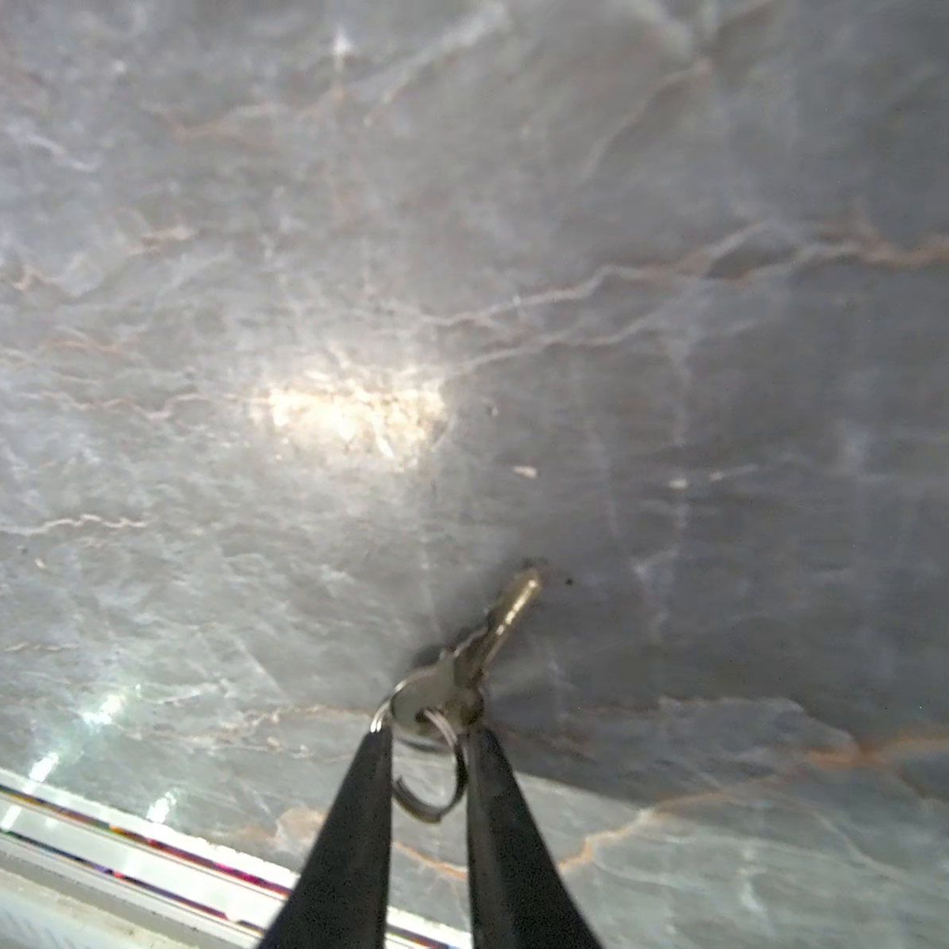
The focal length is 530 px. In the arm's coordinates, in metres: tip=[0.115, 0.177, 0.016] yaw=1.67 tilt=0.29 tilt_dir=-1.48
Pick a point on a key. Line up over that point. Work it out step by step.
Key: pixel (482, 649)
Going straight down, the gripper lands at: (429, 734)
Offset right in the image ~ 0.008 m
Offset up in the image ~ 0.021 m
Image right, in the arm's axes = (cos(yaw), sin(yaw)) = (cos(1.67), sin(1.67)) = (-0.099, 0.995)
Image up, in the arm's axes = (-sin(yaw), cos(yaw)) = (-0.995, -0.099)
Move = offset right * image right + offset up * image up = 0.008 * (-0.099, 0.995) + 0.021 * (-0.995, -0.099) = (-0.022, 0.006) m
Goal = tip + move = (0.115, 0.177) + (-0.022, 0.006) = (0.093, 0.183) m
Distance to move = sqrt((-0.022)**2 + 0.006**2) = 0.023 m
Lined up before the move (within 0.02 m)? 0.023 >= 0.02, so no
